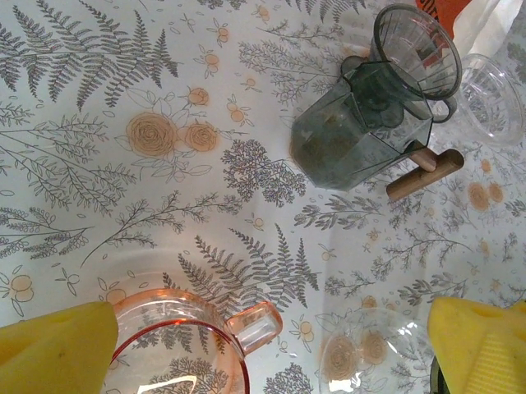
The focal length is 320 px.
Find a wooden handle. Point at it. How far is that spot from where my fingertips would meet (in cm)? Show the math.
Where the fingertips would meet: at (271, 314), depth ≈ 9.4 cm
Wooden handle: at (449, 160), depth ≈ 26.7 cm
Ahead = object depth − fingertip depth = 26.7 − 9.4 = 17.3 cm
Right of the fingertips ≈ 15.3 cm
Down from the fingertips ≈ -6.6 cm
Distance = √(ahead² + right² + down²) = √(17.3² + 15.3² + (-6.6)²) = 24.0 cm
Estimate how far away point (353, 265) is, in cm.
31.2
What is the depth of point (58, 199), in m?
0.226
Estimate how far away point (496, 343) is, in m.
0.066
